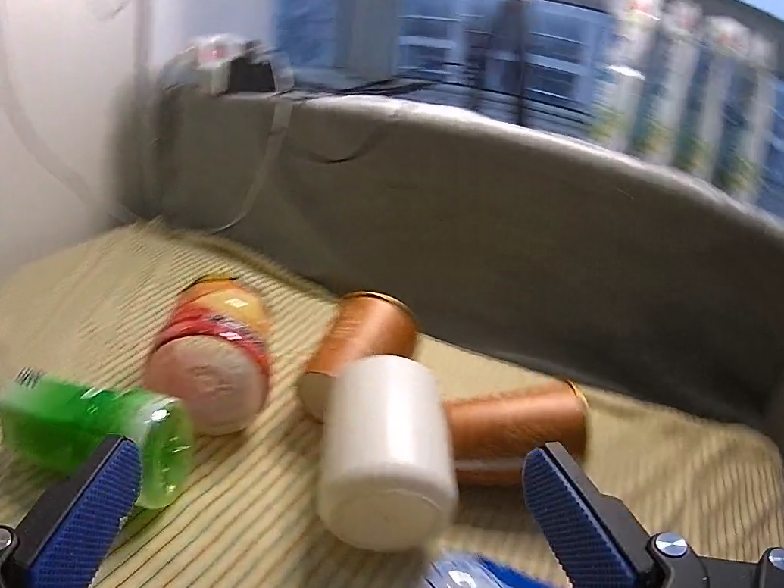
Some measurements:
> Any idea how wide the white cup is (millimeters)? Just the number.
67
> How much distance separates the camera from the white cup (millimeters)? Just the number.
202
